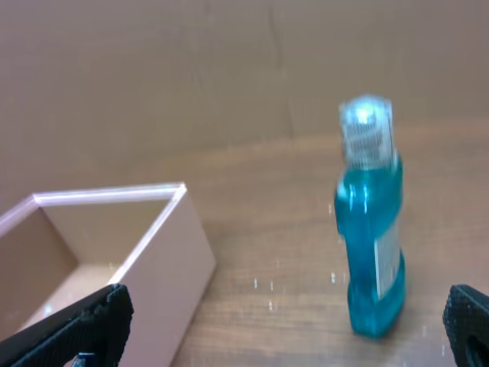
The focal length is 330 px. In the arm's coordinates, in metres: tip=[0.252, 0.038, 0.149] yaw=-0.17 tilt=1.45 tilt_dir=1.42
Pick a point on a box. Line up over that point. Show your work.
Box: pixel (76, 241)
Where the gripper would land: below the image
Gap right in the image ≈ -0.266 m
Gap up in the image ≈ 0.220 m
Image right, in the arm's axes = (cos(yaw), sin(yaw)) = (cos(-0.17), sin(-0.17)) = (0.986, -0.169)
Image up, in the arm's axes = (-sin(yaw), cos(yaw)) = (0.169, 0.986)
Move = gap right * image right + gap up * image up = -0.266 * (0.986, -0.169) + 0.220 * (0.169, 0.986) = (-0.225, 0.262) m
New position = tip + move = (0.252, 0.038) + (-0.225, 0.262) = (0.027, 0.300) m
Distance to move = sqrt((-0.225)^2 + 0.262^2) = 0.345 m
Lined up before the move (within 0.02 m)? 0.345 >= 0.02, so no
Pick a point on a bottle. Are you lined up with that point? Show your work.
Bottle: pixel (369, 189)
Where the gripper would land: below the image
Gap right in the image ≈ 0.044 m
Gap up in the image ≈ 0.100 m
Image right, in the arm's axes = (cos(yaw), sin(yaw)) = (cos(-0.17), sin(-0.17)) = (0.986, -0.169)
Image up, in the arm's axes = (-sin(yaw), cos(yaw)) = (0.169, 0.986)
Move = gap right * image right + gap up * image up = 0.044 * (0.986, -0.169) + 0.100 * (0.169, 0.986) = (0.060, 0.091) m
New position = tip + move = (0.252, 0.038) + (0.060, 0.091) = (0.312, 0.129) m
Distance to move = sqrt(0.060^2 + 0.091^2) = 0.109 m
Lined up (within 0.02 m)? 0.109 >= 0.02, so no
